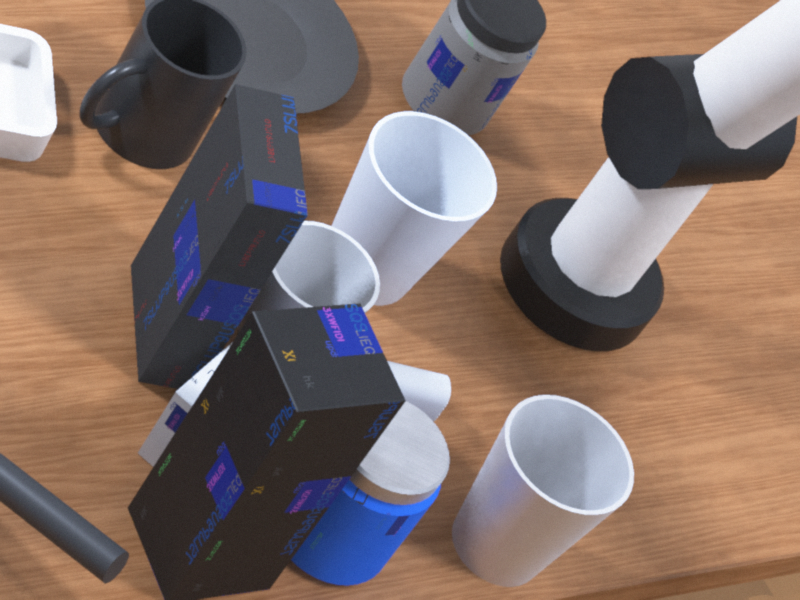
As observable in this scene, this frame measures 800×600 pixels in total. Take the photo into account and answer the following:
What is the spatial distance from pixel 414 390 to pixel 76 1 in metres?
0.37

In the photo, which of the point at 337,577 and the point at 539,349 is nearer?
the point at 337,577

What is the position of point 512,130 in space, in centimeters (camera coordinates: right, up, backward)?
(8.1, 12.3, -207.2)

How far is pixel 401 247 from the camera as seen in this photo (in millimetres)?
1845

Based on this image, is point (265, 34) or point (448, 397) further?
point (265, 34)

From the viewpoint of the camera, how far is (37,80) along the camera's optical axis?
1873 mm

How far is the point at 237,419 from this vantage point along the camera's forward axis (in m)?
1.59

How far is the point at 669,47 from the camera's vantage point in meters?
2.21

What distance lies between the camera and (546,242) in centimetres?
195.9

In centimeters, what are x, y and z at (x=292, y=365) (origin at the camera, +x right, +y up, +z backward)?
(-5.9, -3.6, -155.8)

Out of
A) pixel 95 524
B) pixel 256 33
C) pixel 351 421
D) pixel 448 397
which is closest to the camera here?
pixel 351 421

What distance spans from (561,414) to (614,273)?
0.599 feet

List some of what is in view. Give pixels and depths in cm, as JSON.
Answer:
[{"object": "mug", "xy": [166, 83], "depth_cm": 183.3}, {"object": "jar", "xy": [473, 60], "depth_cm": 198.0}]

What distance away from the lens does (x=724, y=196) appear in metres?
2.13

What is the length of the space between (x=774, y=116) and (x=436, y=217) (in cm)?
22.2

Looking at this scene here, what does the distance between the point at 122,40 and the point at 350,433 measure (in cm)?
47.5

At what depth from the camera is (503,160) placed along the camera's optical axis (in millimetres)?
2047

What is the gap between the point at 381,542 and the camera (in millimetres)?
1702
